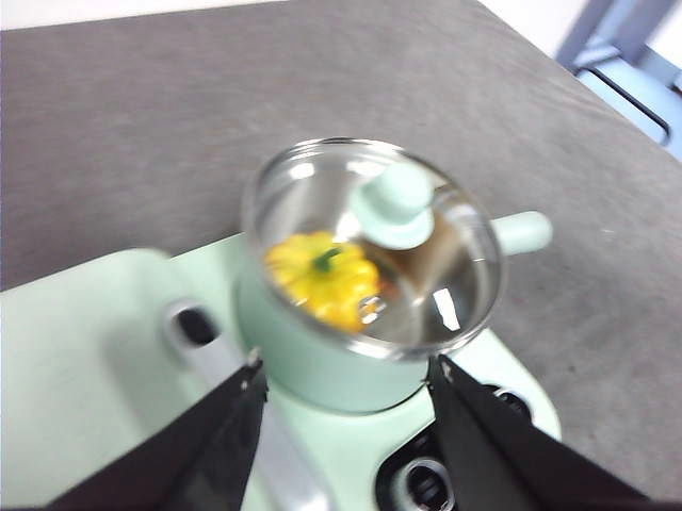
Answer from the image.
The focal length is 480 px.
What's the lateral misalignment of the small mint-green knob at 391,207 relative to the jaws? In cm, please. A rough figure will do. 2 centimetres right, approximately.
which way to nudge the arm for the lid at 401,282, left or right My answer: right.
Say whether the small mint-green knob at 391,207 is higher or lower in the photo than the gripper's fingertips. In the photo, the small mint-green knob at 391,207 appears higher than the gripper's fingertips.
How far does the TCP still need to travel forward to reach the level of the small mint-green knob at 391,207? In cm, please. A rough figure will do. About 13 centimetres along the axis.
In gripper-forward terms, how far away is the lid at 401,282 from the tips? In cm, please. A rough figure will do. 23 centimetres or so.
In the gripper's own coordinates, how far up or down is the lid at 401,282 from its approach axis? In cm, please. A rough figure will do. Go 8 centimetres down.
